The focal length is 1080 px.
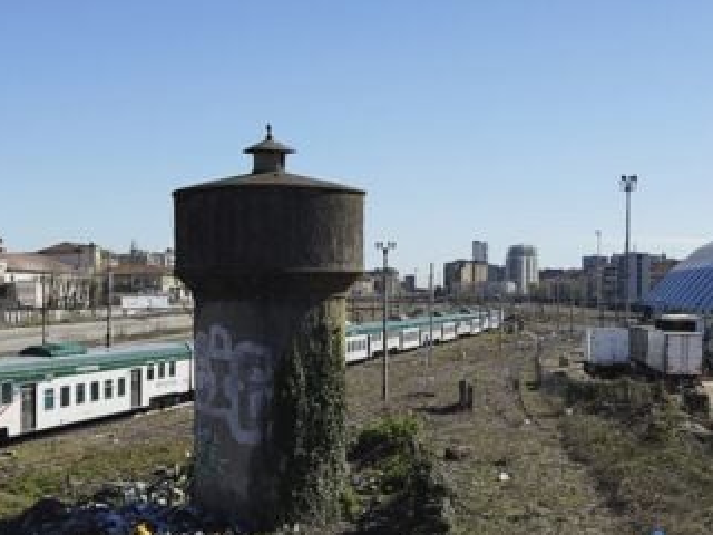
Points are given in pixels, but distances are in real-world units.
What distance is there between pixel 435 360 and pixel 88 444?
43996mm

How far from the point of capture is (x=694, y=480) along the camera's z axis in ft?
81.8

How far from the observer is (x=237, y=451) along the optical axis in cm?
2073

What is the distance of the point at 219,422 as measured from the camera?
20949 millimetres

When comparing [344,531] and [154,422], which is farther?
[154,422]

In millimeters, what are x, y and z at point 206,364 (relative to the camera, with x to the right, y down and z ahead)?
(-2908, 1882, 21103)

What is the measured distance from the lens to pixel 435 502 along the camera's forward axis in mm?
20867

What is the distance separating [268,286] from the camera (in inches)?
802

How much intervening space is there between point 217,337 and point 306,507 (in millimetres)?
3652

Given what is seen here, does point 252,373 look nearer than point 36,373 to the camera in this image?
Yes

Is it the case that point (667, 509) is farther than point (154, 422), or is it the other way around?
point (154, 422)

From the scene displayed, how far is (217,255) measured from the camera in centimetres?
2031

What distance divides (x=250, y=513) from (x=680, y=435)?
52.8 ft

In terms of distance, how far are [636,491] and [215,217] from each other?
35.6 ft

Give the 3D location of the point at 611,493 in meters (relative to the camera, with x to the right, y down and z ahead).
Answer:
(5.65, 5.01, 23.93)

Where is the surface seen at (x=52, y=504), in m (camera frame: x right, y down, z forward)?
(-6.10, 4.77, 21.96)

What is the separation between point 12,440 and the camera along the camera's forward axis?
3452 centimetres

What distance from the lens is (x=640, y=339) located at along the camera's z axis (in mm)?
54965

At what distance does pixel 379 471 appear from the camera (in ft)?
86.0

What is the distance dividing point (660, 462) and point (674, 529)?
7.82m

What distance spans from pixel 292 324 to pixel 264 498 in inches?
131
